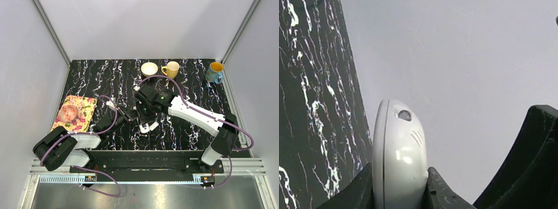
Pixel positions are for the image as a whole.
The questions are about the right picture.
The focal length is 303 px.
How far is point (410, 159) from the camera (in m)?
0.107
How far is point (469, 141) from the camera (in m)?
0.757
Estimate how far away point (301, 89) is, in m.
0.434
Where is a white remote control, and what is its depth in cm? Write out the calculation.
Location: (397, 169)
Edges: (374, 208), (422, 208)
Size in pixels = 422 − 374 = 48 px
True size ≈ 1.8 cm
Depth = focal length × true size / size in pixels = 303 × 1.8 / 48 = 11.4 cm
